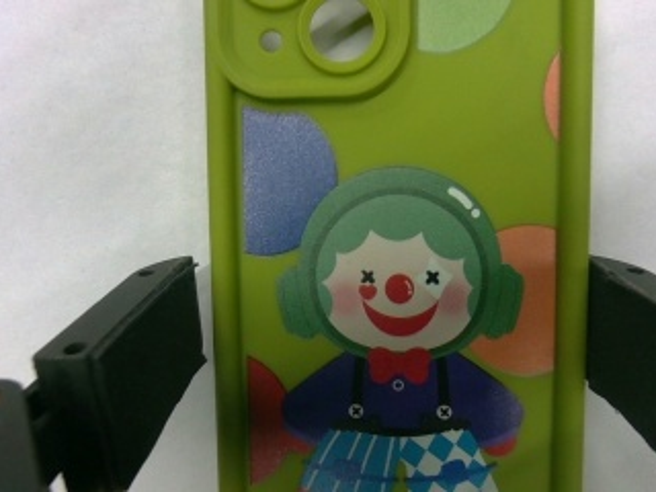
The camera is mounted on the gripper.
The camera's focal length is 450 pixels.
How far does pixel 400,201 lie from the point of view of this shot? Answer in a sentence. Pixel 400,201 appears at a camera distance of 8.0 centimetres.
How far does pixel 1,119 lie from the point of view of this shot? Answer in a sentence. Pixel 1,119 appears at a camera distance of 10.8 centimetres.
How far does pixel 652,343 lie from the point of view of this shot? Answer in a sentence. Pixel 652,343 appears at a camera distance of 6.4 centimetres.
